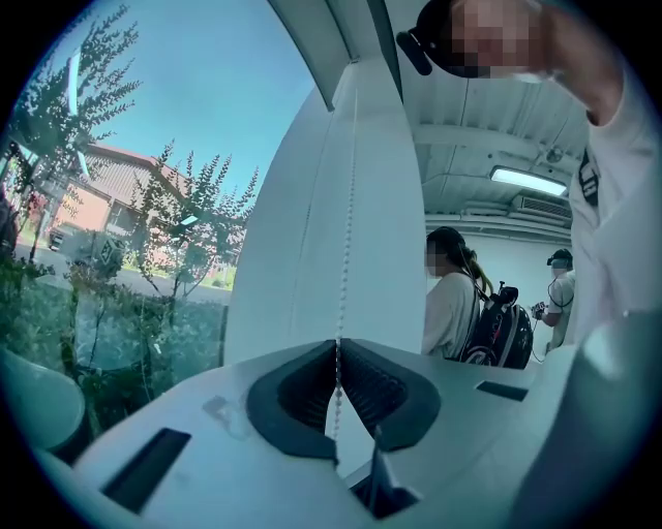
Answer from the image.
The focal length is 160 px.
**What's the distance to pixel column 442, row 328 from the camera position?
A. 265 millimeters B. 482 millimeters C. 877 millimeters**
B. 482 millimeters

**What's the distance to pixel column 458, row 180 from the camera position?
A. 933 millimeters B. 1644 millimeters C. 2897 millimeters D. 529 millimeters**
B. 1644 millimeters

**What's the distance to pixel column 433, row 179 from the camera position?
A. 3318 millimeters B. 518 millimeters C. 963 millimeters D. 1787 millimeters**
D. 1787 millimeters

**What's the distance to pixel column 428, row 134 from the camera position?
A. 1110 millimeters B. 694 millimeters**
A. 1110 millimeters

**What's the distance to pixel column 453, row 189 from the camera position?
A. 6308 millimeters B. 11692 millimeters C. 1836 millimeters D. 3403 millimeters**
C. 1836 millimeters

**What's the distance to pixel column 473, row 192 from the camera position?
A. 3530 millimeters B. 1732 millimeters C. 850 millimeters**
B. 1732 millimeters

